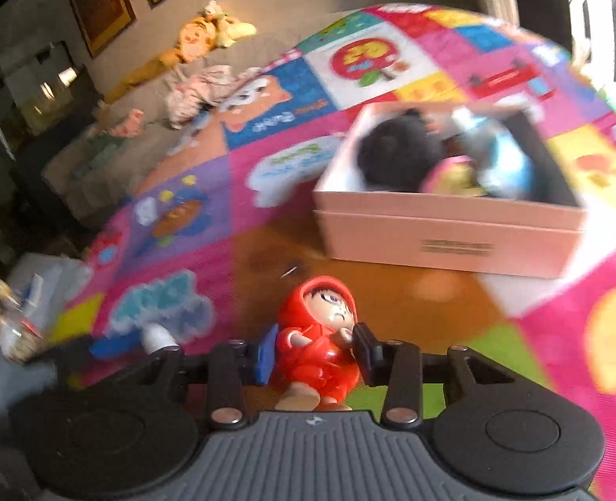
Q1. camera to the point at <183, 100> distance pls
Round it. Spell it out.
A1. one hundred nine centimetres

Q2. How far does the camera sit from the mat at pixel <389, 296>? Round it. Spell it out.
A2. twenty-one centimetres

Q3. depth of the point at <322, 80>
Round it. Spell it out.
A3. forty-seven centimetres

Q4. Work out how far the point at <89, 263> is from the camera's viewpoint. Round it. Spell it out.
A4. forty-one centimetres

